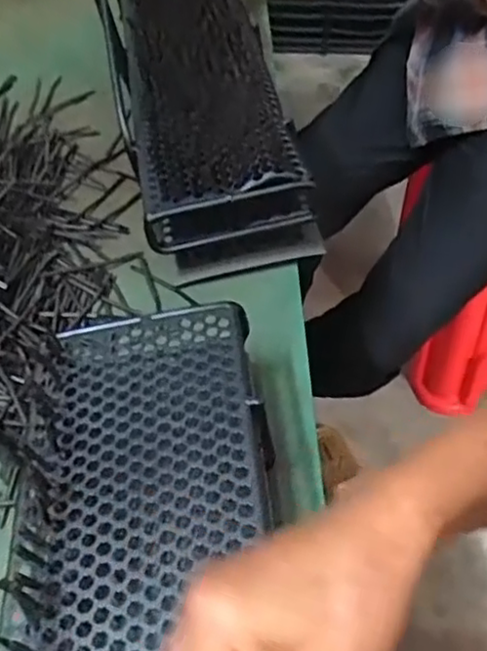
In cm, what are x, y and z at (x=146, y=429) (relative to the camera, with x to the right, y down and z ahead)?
(-5.9, 6.4, 41.7)

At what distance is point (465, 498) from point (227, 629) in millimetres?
108

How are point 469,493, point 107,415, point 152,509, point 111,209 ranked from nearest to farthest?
point 469,493 → point 152,509 → point 107,415 → point 111,209

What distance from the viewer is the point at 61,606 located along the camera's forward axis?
353 millimetres

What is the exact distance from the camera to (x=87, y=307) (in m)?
0.603

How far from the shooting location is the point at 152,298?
0.608 metres

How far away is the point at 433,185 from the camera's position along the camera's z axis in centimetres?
86.5

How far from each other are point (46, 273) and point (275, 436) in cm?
27.9

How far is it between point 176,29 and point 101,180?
175mm

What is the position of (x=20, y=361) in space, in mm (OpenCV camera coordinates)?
(-181, 29, 555)

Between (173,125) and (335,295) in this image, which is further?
(335,295)

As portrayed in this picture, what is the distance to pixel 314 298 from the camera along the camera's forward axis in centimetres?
143.3

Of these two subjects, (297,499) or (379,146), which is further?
(379,146)

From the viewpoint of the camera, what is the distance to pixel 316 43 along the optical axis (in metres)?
1.975

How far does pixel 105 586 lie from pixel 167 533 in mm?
41

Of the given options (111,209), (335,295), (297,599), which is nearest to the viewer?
(297,599)

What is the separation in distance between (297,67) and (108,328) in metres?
1.836

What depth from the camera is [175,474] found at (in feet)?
1.292

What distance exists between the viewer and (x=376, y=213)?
1.407 metres

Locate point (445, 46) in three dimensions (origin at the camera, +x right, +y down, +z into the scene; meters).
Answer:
(0.245, -0.338, 0.807)

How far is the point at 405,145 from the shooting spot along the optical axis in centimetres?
90.2

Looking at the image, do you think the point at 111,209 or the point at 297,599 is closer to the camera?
the point at 297,599

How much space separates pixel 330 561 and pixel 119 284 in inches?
16.60
